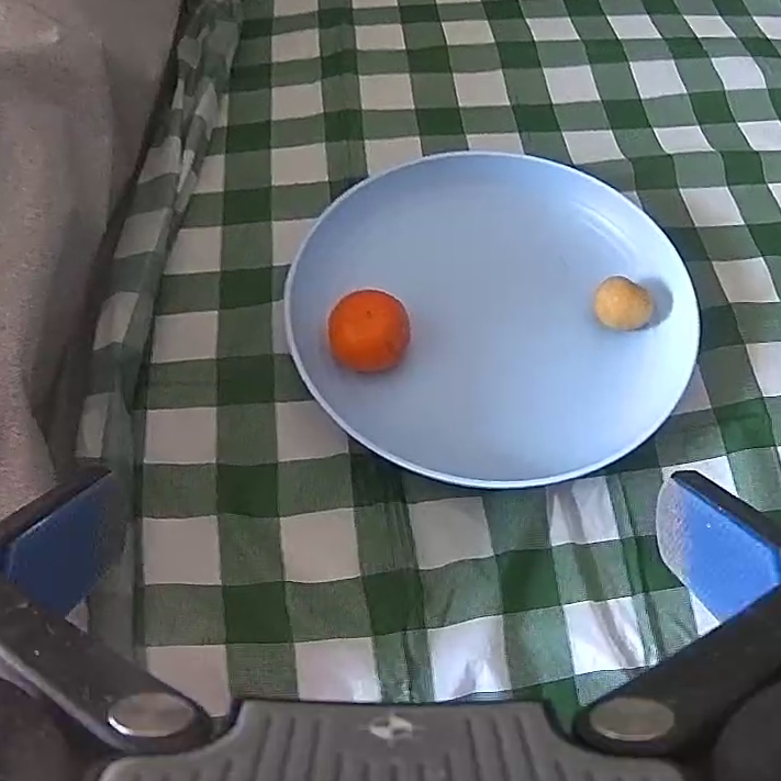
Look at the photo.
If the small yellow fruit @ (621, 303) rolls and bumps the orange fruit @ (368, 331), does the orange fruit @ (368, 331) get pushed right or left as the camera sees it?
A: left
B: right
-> A
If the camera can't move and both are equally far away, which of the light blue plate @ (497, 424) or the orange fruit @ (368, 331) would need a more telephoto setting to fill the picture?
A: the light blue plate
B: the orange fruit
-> B
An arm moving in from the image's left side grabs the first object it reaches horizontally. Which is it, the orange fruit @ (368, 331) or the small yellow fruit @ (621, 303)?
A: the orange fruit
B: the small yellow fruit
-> A
